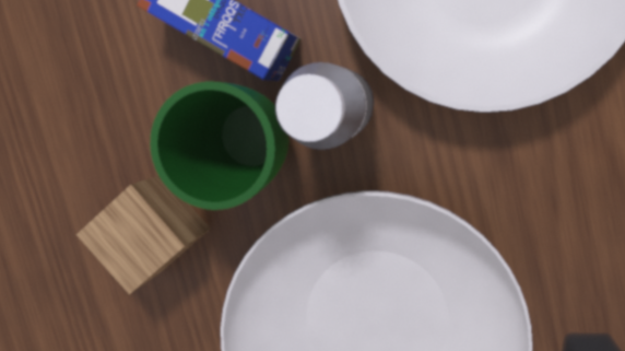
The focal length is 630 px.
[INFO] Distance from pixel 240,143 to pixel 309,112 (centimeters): 13.8cm
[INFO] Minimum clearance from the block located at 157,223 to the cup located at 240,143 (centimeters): 3.3cm
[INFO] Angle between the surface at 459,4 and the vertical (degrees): 90 deg
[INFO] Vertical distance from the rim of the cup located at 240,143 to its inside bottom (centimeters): 8.2cm
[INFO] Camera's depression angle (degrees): 78 deg
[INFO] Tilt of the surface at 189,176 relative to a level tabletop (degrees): 88 deg
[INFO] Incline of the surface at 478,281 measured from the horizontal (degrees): 31 deg
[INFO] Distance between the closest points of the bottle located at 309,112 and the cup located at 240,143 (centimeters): 0.6cm
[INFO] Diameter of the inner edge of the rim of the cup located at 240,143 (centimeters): 5.9cm
